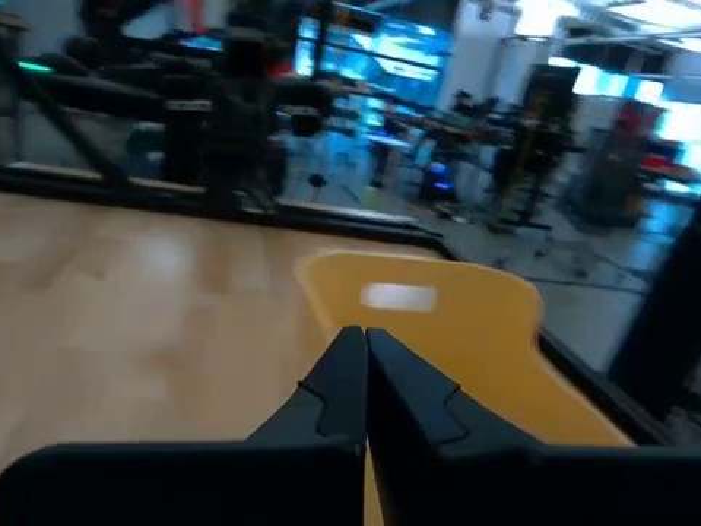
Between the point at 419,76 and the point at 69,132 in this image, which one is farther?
the point at 419,76

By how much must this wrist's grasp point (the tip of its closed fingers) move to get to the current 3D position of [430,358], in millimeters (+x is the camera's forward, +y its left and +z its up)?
(270, -59, -57)

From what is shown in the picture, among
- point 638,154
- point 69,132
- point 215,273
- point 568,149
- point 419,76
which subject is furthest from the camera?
point 419,76

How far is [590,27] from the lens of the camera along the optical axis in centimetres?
502.1

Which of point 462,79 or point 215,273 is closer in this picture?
point 215,273

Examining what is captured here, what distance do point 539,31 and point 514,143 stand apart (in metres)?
1.696

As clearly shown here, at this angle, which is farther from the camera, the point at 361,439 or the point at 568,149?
the point at 568,149

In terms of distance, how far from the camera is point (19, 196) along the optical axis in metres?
0.621

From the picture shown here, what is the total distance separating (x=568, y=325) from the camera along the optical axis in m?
2.774

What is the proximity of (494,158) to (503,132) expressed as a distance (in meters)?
0.255

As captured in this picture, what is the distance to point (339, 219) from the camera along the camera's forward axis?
79.7 centimetres

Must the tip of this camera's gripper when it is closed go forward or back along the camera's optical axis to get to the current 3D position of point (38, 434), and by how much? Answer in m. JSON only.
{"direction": "forward", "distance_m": 0.165}

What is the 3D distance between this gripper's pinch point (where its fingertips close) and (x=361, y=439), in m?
0.052

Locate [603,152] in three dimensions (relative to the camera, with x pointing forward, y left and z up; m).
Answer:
(3.711, -1.918, 0.837)

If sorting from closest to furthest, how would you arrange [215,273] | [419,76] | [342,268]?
[342,268]
[215,273]
[419,76]

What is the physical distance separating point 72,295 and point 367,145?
180.15 inches

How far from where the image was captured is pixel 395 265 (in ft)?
1.169

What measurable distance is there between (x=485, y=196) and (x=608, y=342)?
7.528ft

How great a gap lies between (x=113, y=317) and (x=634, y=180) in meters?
4.096

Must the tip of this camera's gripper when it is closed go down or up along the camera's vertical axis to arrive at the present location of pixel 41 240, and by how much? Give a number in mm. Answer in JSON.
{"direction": "up", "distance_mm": 45}

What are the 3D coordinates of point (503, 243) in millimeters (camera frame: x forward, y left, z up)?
(4096, -1284, 165)

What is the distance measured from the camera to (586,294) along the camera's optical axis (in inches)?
130.75

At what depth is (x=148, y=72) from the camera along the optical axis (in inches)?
41.81

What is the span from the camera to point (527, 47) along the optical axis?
5.038 m

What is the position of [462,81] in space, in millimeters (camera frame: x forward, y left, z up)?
(5137, -1185, 1942)

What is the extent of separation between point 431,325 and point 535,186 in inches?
172.63

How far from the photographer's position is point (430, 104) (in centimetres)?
494.4
